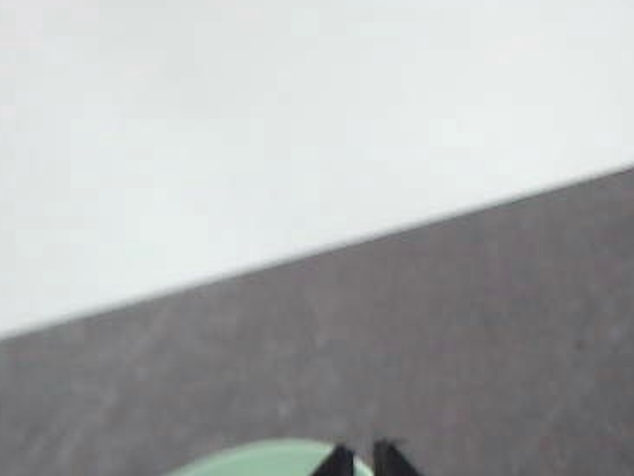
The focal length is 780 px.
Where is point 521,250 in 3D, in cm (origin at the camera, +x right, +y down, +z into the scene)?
(16.1, 1.0, 60.8)

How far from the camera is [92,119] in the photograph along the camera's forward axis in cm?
73.3

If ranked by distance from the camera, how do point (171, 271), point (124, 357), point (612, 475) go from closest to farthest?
1. point (612, 475)
2. point (124, 357)
3. point (171, 271)

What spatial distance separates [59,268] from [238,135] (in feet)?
0.74

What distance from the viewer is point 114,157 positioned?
2.439 feet

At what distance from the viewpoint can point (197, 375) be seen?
581mm

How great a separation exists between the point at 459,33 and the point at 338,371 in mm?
335

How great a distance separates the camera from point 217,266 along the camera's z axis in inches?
30.38

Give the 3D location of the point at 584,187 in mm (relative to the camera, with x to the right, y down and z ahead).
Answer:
(243, -46, 699)

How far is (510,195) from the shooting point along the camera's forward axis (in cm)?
72.9

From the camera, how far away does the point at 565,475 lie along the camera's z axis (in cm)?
35.1

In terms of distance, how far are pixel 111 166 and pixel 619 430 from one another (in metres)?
0.53

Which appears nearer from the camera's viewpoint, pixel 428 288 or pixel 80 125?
pixel 428 288

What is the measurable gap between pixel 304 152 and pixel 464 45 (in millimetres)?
172

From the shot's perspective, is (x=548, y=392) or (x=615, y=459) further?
(x=548, y=392)

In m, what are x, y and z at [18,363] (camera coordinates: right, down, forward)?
(-0.272, 0.115, 0.725)

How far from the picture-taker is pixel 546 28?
67.9 centimetres

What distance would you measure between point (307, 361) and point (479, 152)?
0.29 m

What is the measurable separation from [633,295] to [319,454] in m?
0.26

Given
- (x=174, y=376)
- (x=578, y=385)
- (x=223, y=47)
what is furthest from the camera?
(x=223, y=47)

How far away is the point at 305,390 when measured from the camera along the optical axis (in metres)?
0.51

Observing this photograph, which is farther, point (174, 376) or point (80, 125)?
point (80, 125)

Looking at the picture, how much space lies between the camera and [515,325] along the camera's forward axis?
498mm
